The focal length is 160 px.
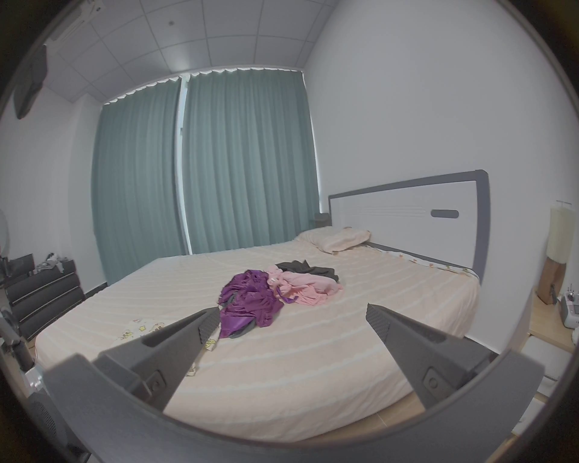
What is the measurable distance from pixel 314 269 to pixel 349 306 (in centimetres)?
22.9

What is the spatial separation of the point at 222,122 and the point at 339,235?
1.93 m

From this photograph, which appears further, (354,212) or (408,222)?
(354,212)

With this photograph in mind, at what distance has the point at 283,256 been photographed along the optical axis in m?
1.15

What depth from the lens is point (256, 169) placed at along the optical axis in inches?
72.15

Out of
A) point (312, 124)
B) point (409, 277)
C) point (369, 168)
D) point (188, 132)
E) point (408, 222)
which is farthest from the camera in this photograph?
point (312, 124)

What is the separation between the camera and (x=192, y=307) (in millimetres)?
530

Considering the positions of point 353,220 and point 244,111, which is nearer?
point 353,220

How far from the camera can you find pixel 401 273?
631 millimetres

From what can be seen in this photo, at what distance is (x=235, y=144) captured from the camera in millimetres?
1720

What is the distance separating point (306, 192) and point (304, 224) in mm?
438

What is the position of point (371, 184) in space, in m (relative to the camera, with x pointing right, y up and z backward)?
(0.632, 0.369, -1.088)

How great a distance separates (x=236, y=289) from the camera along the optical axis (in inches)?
20.82

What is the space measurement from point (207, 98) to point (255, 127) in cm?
81.7

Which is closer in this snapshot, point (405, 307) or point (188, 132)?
point (405, 307)

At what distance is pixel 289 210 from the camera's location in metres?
2.03

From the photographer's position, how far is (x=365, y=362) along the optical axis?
260 mm

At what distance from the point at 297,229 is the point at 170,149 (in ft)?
6.49

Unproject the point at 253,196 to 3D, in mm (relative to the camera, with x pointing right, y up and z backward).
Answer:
(-445, 441, -1881)

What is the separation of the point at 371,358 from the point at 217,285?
71.5 cm

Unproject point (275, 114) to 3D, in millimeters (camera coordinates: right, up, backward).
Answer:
(-184, 1558, -1764)

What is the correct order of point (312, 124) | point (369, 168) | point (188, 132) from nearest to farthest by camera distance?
1. point (369, 168)
2. point (188, 132)
3. point (312, 124)

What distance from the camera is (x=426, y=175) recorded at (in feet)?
2.09
